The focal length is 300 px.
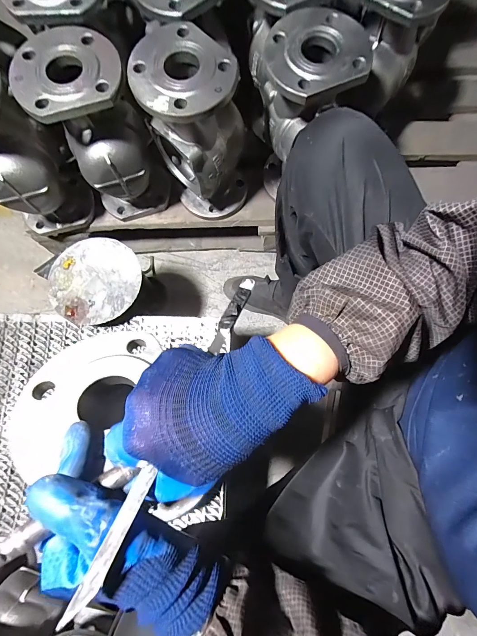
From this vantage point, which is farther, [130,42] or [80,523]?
[130,42]

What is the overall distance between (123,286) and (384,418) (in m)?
0.48

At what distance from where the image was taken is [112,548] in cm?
17.9

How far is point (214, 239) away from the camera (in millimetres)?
840

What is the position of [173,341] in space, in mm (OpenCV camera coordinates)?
(-119, 51, 584)

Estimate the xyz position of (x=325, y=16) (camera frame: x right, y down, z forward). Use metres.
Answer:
(0.133, -0.437, 0.470)

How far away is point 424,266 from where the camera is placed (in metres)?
0.22

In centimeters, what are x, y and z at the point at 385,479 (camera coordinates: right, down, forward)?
(17.1, 19.0, 32.2)

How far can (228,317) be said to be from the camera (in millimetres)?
271

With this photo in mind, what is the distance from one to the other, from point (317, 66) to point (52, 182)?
49.8 centimetres

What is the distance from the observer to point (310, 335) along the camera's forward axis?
213mm

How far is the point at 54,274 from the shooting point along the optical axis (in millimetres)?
591

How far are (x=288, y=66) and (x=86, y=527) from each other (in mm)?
593

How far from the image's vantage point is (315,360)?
0.21 m

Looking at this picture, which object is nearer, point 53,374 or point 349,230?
point 53,374

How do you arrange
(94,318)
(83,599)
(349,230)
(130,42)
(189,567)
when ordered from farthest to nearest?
(130,42)
(94,318)
(349,230)
(189,567)
(83,599)

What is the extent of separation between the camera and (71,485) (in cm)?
19.5

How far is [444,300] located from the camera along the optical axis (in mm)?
219

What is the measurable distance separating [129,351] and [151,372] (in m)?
0.12

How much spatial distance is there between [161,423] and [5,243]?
3.117ft

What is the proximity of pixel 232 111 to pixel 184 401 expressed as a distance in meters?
0.54

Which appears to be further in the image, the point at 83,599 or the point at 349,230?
the point at 349,230

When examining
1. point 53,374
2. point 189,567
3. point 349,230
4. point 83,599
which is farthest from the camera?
point 349,230
